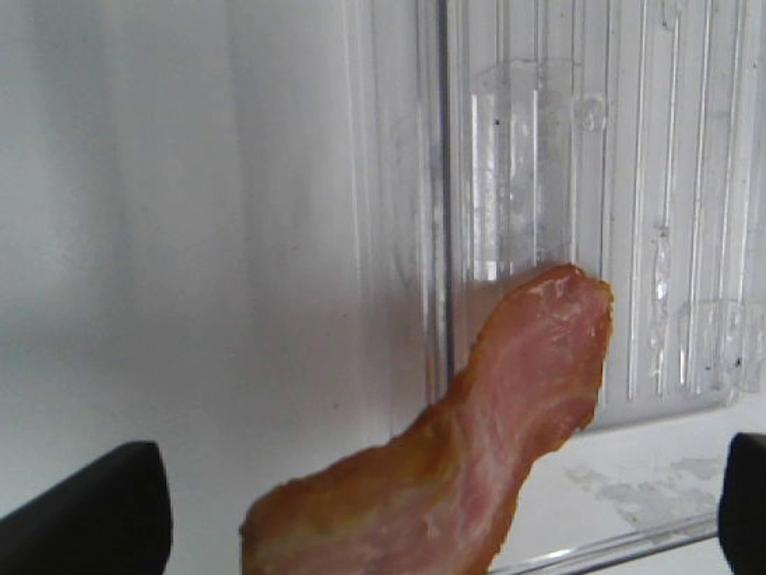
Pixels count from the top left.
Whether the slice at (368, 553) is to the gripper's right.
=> no
